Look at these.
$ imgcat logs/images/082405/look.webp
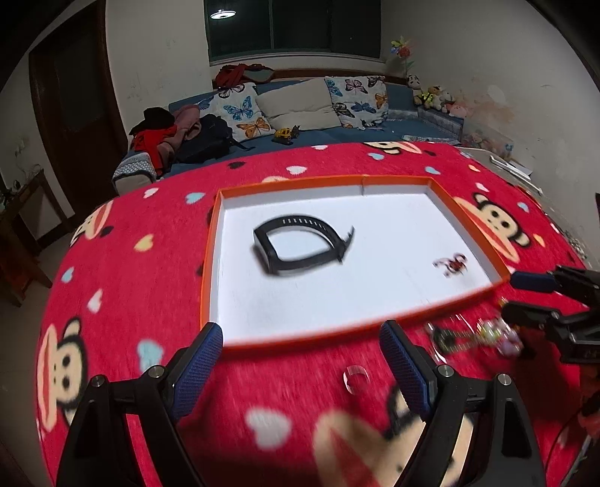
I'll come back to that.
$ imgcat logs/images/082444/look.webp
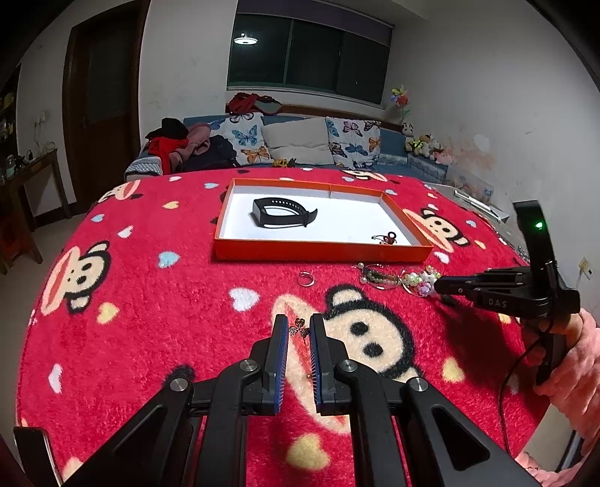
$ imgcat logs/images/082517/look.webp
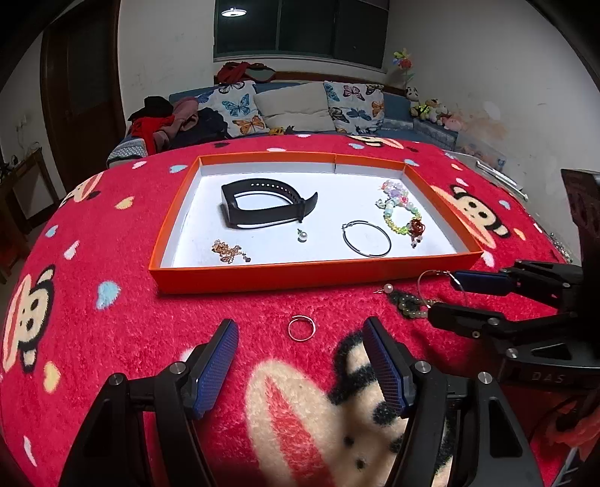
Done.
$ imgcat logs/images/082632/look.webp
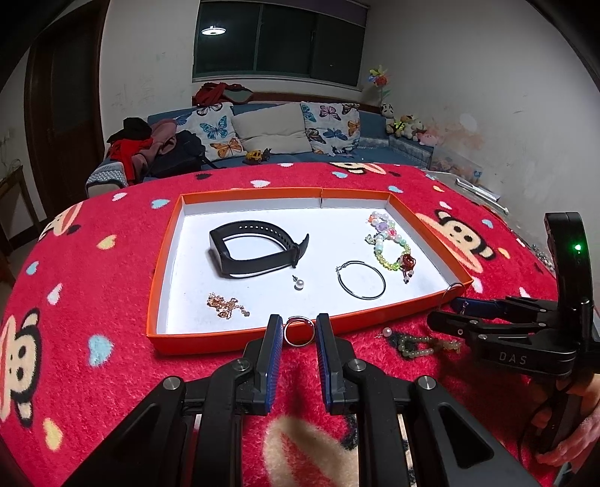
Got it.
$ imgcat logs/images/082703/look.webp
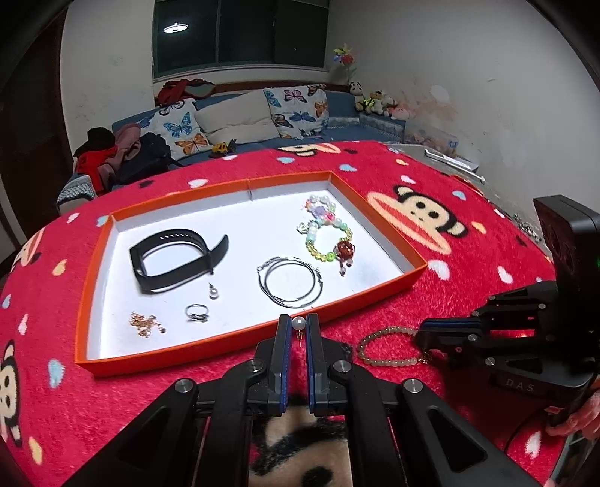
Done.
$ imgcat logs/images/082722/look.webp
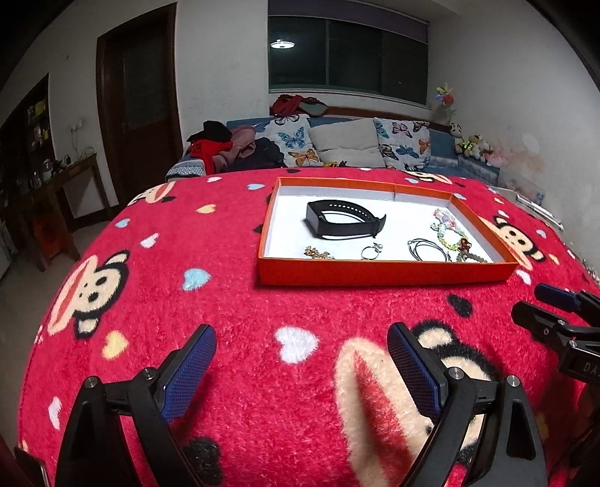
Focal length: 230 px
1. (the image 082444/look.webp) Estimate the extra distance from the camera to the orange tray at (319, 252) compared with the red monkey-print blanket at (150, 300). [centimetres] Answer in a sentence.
My estimate is 7.1 cm.
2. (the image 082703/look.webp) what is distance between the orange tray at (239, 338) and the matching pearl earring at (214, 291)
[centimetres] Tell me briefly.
roughly 6.0 cm
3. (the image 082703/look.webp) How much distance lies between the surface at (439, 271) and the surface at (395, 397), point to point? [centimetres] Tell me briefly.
Somewhere around 20.6 cm.
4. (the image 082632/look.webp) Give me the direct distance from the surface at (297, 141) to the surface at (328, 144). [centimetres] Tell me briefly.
About 26.5 cm apart.
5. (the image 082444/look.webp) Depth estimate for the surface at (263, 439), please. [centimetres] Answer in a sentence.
I'd estimate 12.7 cm.
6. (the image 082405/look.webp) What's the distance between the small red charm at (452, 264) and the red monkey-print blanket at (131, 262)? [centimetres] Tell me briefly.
About 38.0 cm.
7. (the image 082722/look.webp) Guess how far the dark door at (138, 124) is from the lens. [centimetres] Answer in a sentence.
The camera is 154.0 cm from the dark door at (138, 124).
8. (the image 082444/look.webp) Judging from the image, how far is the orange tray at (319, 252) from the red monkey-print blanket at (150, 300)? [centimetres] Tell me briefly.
Roughly 20.2 cm in a straight line.
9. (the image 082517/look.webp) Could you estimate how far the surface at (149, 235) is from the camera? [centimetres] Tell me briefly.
20.3 cm, roughly.
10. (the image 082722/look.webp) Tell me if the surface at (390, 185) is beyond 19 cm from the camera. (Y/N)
Y
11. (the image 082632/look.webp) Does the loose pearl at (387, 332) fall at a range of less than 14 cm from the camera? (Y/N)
N
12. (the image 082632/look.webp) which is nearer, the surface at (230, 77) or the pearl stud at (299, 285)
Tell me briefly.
The pearl stud at (299, 285), it seems.
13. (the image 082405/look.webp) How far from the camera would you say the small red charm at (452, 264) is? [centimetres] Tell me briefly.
Roughly 21.9 cm.
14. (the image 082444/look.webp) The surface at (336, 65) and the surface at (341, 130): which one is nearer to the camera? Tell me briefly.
the surface at (341, 130)
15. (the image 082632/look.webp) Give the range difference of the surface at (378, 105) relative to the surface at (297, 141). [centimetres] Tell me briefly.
About 56.1 cm further away.
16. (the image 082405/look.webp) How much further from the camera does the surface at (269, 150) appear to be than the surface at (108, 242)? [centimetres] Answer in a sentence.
My estimate is 95.3 cm.
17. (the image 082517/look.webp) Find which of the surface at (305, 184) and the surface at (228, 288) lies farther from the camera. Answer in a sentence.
I'd go with the surface at (305, 184).
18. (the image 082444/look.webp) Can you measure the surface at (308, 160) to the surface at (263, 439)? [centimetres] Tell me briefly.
Roughly 185.9 cm in a straight line.
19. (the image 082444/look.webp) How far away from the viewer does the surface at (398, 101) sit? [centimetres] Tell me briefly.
Somewhere near 196.5 cm.
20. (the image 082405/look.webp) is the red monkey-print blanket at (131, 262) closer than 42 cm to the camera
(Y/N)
Y
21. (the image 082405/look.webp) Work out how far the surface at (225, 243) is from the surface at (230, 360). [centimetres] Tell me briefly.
Roughly 12.6 cm in a straight line.
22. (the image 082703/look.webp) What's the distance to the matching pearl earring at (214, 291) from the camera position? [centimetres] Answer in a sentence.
It's about 18.0 cm away.
